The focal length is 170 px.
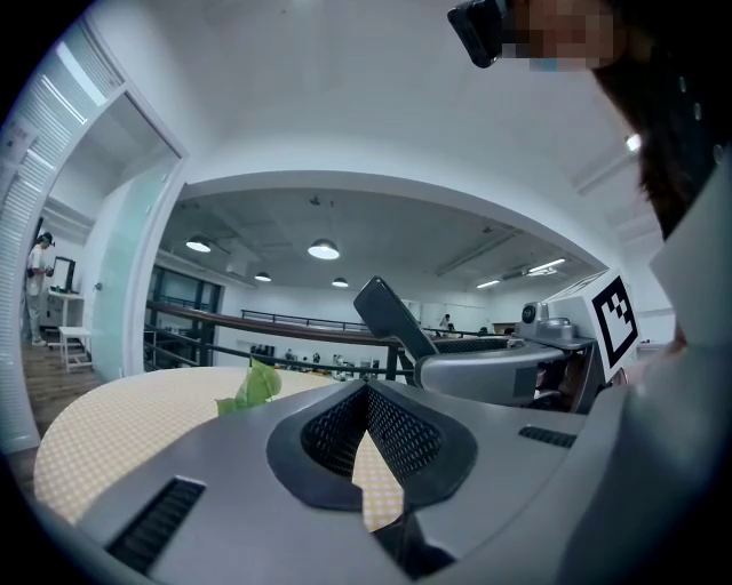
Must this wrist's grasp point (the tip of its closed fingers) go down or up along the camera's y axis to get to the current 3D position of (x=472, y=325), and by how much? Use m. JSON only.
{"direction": "down", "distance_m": 1.166}

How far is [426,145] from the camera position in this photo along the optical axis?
120.5 cm

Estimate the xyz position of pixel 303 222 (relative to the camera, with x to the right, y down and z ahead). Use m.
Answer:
(-1.424, -1.685, 3.824)

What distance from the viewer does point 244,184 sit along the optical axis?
118.6 centimetres

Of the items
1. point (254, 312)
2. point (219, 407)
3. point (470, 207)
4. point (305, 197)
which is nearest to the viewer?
point (219, 407)

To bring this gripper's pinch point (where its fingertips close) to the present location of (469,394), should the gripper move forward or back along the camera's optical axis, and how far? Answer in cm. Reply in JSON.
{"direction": "back", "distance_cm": 2.6}

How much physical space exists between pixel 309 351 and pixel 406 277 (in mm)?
4371

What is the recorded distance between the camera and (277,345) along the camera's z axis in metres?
5.844

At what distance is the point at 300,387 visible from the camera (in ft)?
2.069

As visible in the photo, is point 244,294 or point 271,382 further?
point 244,294

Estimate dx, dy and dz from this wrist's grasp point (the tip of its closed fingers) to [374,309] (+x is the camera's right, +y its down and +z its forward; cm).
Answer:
(0.1, -4.1, 2.2)

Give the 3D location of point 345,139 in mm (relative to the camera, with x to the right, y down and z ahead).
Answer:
(-148, -1293, 1172)

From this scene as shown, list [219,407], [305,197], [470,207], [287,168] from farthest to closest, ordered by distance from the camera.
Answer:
1. [305,197]
2. [470,207]
3. [287,168]
4. [219,407]

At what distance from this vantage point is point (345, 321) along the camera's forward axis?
5.662 m

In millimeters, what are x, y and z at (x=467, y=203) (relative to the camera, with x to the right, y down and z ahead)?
(894, -769, 1263)

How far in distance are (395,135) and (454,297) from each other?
5.837 metres

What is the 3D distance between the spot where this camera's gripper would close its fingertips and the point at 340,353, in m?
6.339

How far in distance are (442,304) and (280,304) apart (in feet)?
18.468

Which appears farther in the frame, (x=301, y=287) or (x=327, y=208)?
(x=301, y=287)

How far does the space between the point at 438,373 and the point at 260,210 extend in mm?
4422

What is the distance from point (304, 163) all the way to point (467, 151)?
4.900 feet

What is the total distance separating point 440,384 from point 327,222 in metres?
4.186

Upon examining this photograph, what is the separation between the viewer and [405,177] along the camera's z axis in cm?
113.4

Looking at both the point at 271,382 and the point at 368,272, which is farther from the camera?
the point at 368,272

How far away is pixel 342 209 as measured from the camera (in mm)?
3352

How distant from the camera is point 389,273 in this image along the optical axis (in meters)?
5.878

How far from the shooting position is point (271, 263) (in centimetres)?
566.0
